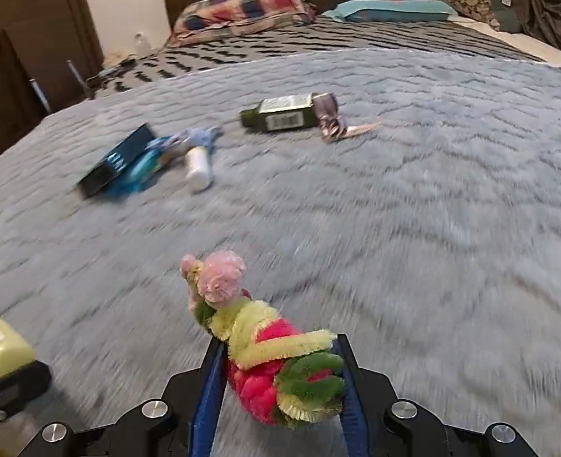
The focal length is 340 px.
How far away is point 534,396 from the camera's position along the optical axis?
0.113 metres

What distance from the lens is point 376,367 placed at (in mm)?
135

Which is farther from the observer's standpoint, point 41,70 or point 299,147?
point 41,70

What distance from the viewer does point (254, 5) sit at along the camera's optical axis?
1.305 meters

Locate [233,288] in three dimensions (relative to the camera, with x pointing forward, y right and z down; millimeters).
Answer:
(111, -16, 20)

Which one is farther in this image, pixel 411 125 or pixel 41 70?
pixel 41 70

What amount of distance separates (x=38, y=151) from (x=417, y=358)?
27.17 inches

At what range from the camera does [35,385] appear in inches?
4.82

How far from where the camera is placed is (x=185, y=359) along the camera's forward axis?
152mm

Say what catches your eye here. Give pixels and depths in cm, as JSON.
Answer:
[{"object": "fuzzy pipe-cleaner flower", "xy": [266, 347], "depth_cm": 9.5}]

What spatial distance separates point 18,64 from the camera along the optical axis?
3.774ft

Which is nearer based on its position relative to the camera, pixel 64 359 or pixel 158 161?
pixel 64 359

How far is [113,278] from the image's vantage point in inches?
7.96

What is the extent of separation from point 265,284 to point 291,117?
20.4 cm

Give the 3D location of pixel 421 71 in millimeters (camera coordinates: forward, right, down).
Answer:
(471, 222, -254)

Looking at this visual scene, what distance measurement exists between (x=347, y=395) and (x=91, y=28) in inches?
96.79

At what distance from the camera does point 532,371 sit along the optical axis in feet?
0.388

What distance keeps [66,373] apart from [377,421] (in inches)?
6.90
